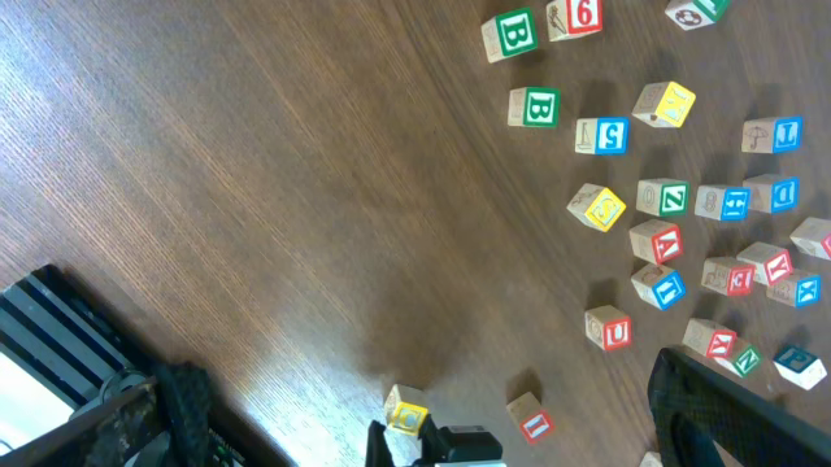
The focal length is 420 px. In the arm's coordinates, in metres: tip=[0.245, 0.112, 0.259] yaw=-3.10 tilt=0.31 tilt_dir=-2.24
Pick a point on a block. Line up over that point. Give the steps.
Block: pixel (595, 206)
Where the gripper would land: (349, 203)
Gap right in the picture: about 0.212 m
Gap up in the picture: about -0.004 m
Picture right, in the arm's axes = (cos(yaw), sin(yaw)) = (cos(-3.10), sin(-3.10)) = (-0.999, -0.042)
Picture up, in the arm's axes = (-sin(yaw), cos(yaw)) = (0.042, -0.999)
Move = gap right * picture right + gap up * picture up = 0.212 * (-0.999, -0.042) + (-0.004) * (0.042, -0.999) = (-0.212, -0.005) m
Target = tip + move = (0.245, 0.112) + (-0.212, -0.005) = (0.033, 0.107) m
Length of the move = sqrt((-0.212)^2 + (-0.005)^2) = 0.212 m
Already lined up (within 0.02 m)? 0.212 >= 0.02, so no
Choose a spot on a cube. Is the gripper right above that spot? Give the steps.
Cube: pixel (665, 103)
Where the gripper would land: (349, 203)
Gap right in the picture: about 0.269 m
Gap up in the picture: about 0.086 m
Picture right, in the arm's axes = (cos(yaw), sin(yaw)) = (cos(-3.10), sin(-3.10)) = (-0.999, -0.042)
Picture up, in the arm's axes = (-sin(yaw), cos(yaw)) = (0.042, -0.999)
Move = gap right * picture right + gap up * picture up = 0.269 * (-0.999, -0.042) + 0.086 * (0.042, -0.999) = (-0.265, -0.097) m
Target = tip + move = (0.245, 0.112) + (-0.265, -0.097) = (-0.020, 0.015) m
Length of the move = sqrt((-0.265)^2 + (-0.097)^2) = 0.282 m
Lined up (within 0.02 m)? 0.282 >= 0.02, so no
